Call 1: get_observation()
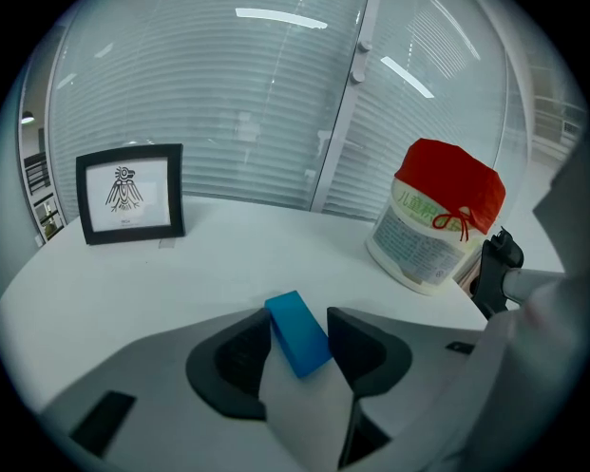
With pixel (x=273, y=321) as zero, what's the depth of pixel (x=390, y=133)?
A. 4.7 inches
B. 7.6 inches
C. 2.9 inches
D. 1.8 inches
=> B
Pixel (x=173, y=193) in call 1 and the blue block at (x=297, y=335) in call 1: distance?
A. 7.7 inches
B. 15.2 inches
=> A
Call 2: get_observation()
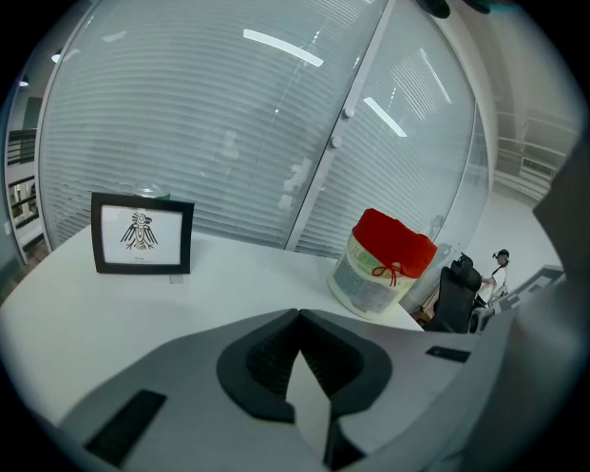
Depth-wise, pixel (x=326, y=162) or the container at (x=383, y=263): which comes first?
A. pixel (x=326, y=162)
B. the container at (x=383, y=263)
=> B
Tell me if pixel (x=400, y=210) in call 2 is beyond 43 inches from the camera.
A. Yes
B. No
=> B
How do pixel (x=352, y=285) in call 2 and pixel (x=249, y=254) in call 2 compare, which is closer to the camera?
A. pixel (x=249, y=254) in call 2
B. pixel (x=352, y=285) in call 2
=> B
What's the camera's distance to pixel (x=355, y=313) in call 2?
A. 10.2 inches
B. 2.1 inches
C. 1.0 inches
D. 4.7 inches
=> A
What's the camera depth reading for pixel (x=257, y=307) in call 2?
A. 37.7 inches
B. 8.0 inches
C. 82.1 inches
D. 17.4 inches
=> B
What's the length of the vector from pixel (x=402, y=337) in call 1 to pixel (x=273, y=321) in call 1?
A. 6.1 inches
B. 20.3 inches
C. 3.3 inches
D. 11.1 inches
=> C
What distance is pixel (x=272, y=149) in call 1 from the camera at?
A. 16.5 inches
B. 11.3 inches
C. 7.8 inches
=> B
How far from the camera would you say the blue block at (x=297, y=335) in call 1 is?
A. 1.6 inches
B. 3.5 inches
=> B
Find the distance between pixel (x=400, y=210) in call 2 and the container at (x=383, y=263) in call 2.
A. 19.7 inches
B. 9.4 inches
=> A
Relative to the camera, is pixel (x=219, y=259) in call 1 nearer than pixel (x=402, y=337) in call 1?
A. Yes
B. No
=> B
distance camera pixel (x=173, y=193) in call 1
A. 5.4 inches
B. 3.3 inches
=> A
